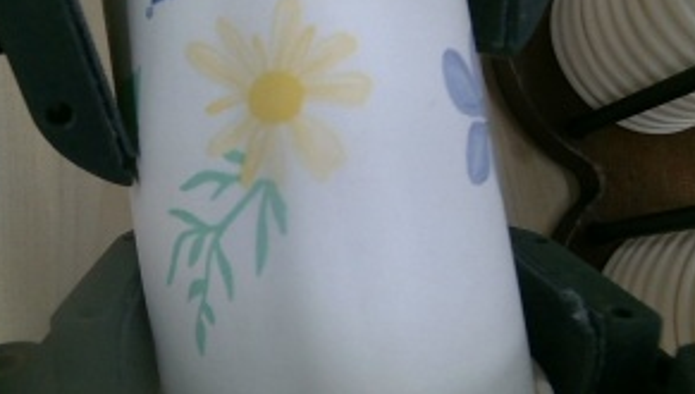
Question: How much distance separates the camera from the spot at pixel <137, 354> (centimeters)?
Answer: 6.0

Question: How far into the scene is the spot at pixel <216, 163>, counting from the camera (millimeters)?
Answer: 50

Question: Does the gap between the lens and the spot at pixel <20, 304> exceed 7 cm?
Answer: yes

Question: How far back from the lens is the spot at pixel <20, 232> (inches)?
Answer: 6.0

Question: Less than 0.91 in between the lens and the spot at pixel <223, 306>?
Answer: no

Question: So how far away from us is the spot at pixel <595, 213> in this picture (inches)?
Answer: 7.4

